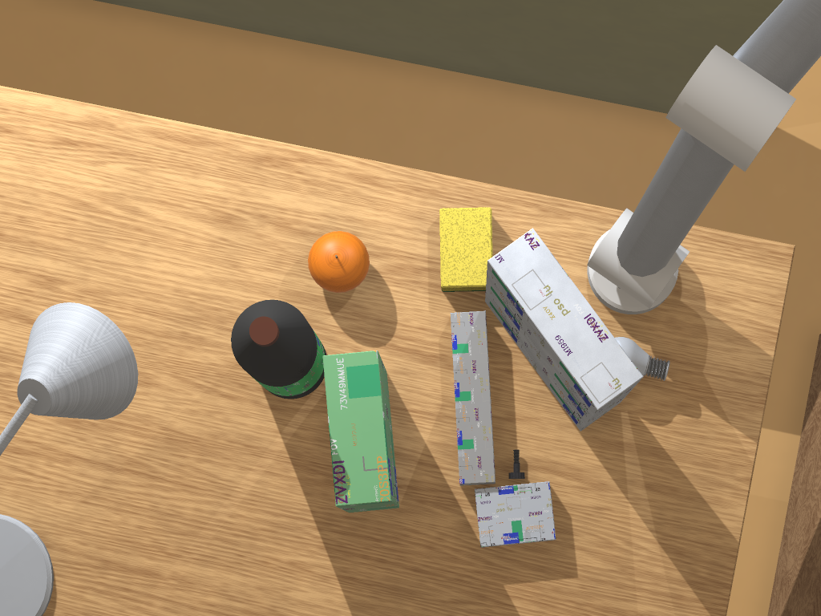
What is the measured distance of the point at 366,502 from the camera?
6.679ft

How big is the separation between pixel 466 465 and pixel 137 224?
501mm

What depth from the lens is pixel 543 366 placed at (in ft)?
7.119

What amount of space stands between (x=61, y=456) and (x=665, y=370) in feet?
2.397

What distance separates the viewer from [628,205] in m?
3.015

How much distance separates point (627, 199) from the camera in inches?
118.78

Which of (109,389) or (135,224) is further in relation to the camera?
(135,224)

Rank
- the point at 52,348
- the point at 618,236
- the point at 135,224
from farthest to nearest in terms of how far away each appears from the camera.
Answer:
the point at 135,224, the point at 618,236, the point at 52,348

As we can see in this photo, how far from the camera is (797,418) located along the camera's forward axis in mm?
2961

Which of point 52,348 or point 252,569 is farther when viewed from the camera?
point 252,569

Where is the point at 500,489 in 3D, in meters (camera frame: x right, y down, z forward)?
(0.106, 0.214, 2.234)

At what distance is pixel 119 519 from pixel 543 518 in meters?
0.507

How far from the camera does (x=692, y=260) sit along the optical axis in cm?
229.3

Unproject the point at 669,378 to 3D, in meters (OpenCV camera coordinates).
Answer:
(0.311, 0.084, 2.275)

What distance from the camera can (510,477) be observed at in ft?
7.383

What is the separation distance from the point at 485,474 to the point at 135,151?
58.6cm

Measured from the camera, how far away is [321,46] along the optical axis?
10.061 feet
